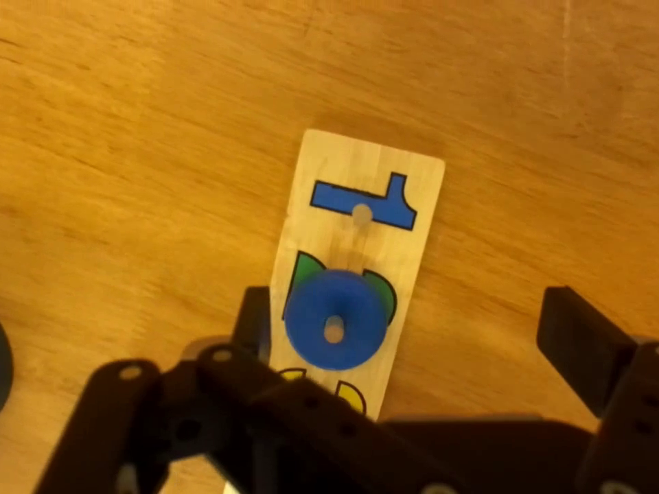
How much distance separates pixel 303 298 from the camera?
19.3cm

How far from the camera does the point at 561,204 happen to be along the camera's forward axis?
0.198 metres

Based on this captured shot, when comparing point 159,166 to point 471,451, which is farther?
point 159,166

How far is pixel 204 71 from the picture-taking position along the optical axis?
0.195m

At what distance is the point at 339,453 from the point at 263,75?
0.155 m

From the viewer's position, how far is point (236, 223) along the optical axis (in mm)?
204

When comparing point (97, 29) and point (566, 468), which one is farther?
point (97, 29)

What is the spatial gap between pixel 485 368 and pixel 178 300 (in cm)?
13.1

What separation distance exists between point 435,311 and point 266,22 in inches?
5.17

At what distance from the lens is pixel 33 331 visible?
0.215 m

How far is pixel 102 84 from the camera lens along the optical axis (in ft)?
0.646

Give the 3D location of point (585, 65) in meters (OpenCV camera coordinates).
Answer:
(0.095, -0.068, 0.190)

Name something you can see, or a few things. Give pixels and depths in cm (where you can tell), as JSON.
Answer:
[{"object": "oblong pale-wood stand", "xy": [324, 236], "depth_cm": 19.9}, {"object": "round blue ring", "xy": [353, 302]}]

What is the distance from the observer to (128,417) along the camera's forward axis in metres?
0.091

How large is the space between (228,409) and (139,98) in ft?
0.470

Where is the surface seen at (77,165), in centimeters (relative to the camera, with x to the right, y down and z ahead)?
(-10.2, -3.3, 20.2)

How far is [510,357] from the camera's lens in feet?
0.684
